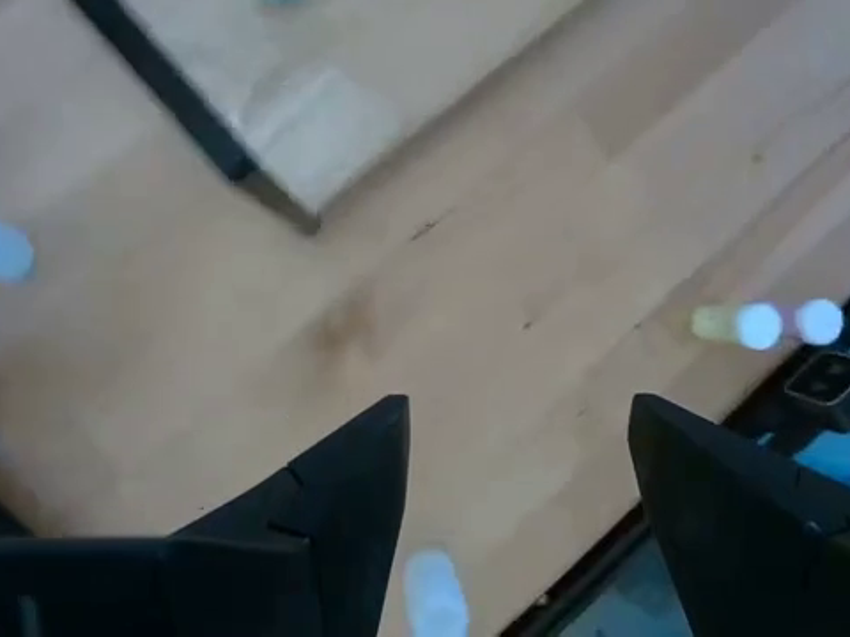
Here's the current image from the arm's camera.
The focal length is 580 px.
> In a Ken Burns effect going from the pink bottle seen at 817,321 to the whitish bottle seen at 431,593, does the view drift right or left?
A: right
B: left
B
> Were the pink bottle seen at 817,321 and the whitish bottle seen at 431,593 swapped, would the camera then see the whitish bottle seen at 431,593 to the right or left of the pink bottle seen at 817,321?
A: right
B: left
A
